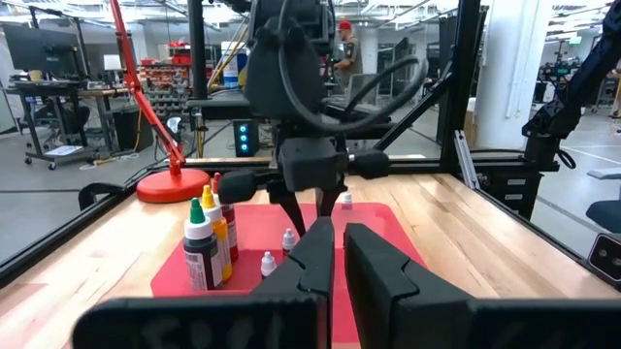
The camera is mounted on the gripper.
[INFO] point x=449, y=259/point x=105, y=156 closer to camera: Point x=449, y=259
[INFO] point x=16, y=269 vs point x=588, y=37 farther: Point x=588, y=37
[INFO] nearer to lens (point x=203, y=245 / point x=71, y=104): Point x=203, y=245
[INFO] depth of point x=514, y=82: 2.79 meters
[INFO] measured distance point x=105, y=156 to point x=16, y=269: 3.05 meters
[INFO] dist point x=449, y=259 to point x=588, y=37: 3.93 meters
